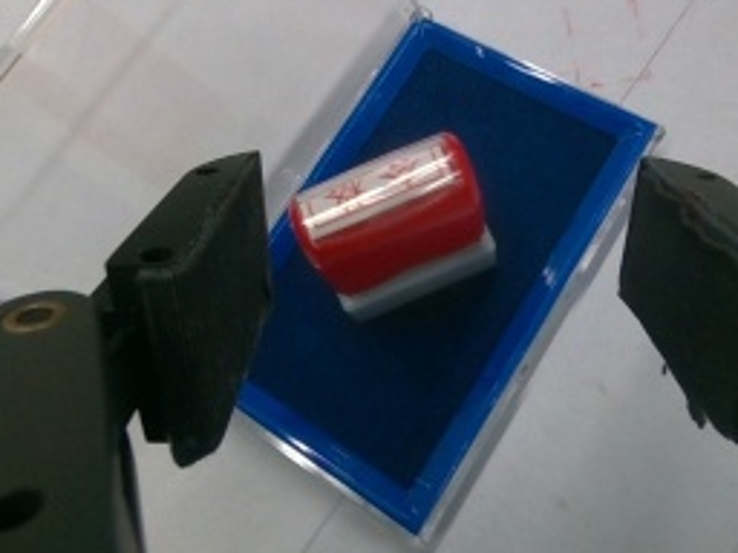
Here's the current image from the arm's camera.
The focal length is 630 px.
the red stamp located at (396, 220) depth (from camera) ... 0.13 meters
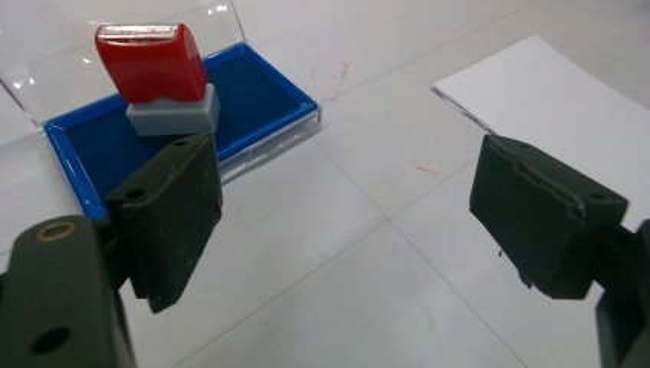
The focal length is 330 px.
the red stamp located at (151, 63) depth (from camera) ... 0.15 meters
